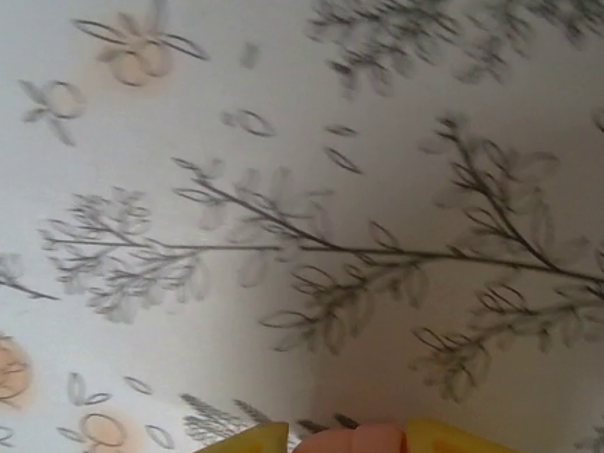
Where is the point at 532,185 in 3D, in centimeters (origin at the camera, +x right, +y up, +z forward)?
(3.3, 0.6, 7.7)

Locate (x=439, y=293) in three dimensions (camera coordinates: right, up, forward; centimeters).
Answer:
(2.2, -1.1, 8.5)

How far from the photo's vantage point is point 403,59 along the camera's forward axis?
7.5cm

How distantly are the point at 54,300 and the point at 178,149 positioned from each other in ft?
0.128

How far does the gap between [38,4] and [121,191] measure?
29mm

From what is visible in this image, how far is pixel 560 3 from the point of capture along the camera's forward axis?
68 mm

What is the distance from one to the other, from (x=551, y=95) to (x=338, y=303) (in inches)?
1.78

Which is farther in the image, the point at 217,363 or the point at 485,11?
the point at 217,363

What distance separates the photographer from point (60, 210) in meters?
0.094

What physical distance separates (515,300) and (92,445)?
0.288 feet

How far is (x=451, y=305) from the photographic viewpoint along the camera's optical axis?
8.6 centimetres

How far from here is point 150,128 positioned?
8.6 centimetres

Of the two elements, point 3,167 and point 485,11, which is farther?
point 3,167

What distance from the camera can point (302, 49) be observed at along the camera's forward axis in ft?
0.252

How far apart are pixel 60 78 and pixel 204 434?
6.8cm

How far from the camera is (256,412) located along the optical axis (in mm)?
101

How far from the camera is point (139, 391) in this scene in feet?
0.342

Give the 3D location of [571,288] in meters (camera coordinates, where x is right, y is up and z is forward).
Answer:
(0.042, -0.010, 0.080)

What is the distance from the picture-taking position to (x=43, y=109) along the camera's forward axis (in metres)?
0.088

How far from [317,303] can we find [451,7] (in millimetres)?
49
